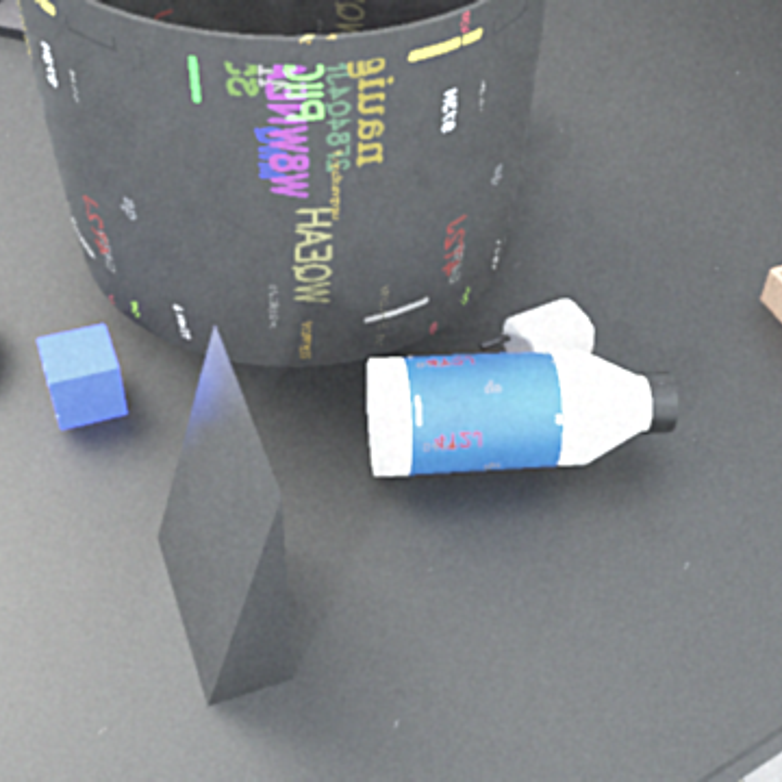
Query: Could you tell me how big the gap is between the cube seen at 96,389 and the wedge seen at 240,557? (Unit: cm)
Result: 8.0
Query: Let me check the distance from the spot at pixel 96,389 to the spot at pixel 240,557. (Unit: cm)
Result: 16.9
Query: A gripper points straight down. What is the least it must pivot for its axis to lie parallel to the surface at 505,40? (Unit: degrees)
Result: 0
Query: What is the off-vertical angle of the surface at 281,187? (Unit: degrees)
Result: 1
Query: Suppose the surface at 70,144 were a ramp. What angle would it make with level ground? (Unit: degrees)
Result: 88
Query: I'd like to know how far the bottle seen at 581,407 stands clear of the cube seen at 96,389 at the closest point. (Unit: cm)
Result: 11.9
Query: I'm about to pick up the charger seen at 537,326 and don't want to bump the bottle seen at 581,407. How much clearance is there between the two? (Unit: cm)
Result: 1.5
